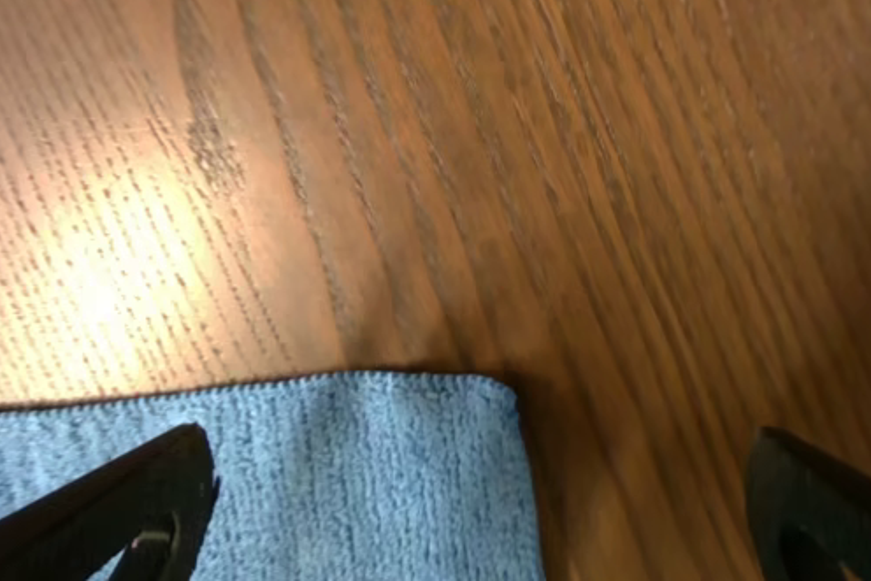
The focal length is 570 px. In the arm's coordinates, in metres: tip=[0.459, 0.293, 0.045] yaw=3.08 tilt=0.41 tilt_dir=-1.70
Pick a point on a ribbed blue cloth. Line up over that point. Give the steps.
Ribbed blue cloth: at (373, 467)
Where the gripper would land: (465, 397)
Error right in the picture ≈ -0.024 m
Error up in the picture ≈ -0.020 m
Picture right, in the arm's axes = (cos(yaw), sin(yaw)) = (cos(3.08), sin(3.08)) = (-0.998, 0.062)
Picture up, in the arm's axes = (-sin(yaw), cos(yaw)) = (-0.062, -0.998)
Move = error right × picture right + error up × picture up = -0.024 × (-0.998, 0.062) + (-0.020) × (-0.062, -0.998) = (0.025, 0.018) m
Target = tip + move = (0.459, 0.293) + (0.025, 0.018) = (0.484, 0.311) m
Distance to move = √(0.025² + 0.018²) = 0.031 m
Lined up before the move (within 0.02 m)? 0.031 ≥ 0.02, so no
